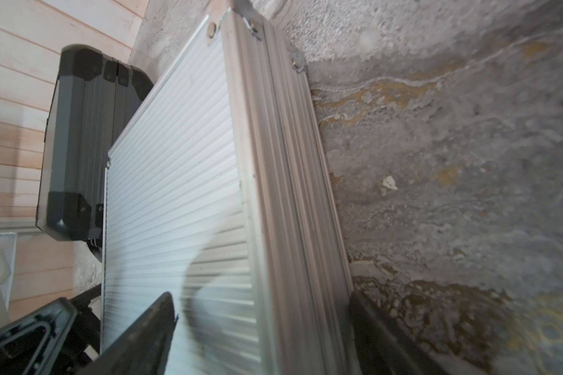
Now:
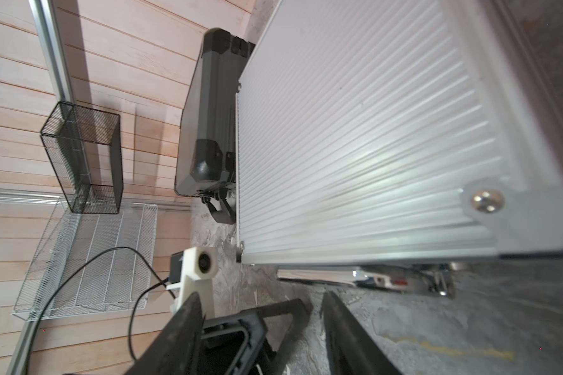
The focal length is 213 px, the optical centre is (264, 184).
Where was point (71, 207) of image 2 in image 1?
out of view
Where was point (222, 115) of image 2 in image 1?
[89, 160]
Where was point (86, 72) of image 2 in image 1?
out of view
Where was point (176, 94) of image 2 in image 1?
[37, 94]
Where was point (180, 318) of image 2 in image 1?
on the gripper
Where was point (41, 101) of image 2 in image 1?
out of view
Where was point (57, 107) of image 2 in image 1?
out of view
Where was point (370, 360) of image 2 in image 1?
on the gripper
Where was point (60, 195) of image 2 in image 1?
out of view
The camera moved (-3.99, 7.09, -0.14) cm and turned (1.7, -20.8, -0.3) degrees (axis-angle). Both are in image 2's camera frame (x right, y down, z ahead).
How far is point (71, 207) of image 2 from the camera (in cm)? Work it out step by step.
Match in image 1: out of view, so can't triangulate
Estimated depth ≈ 65.7 cm
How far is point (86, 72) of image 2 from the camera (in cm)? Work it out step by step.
Match in image 1: out of view, so can't triangulate
Estimated depth ≈ 52.1 cm
